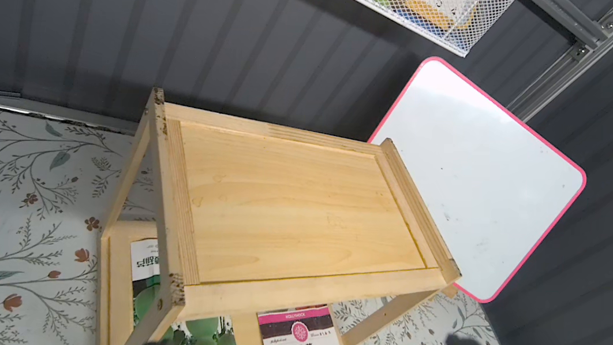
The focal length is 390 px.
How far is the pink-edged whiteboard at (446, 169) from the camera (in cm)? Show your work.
True size ≈ 34.2 cm
Edge pixels: (383, 119), (539, 242)
Size in pixels = √((539 - 383)² + (242 - 119)²) = 199 px
Depth = focal length · true size / size in pixels = 390 · 34.2 / 199 = 67.0 cm
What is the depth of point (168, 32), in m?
0.534
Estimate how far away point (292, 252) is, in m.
0.328
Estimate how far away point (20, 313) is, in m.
0.380
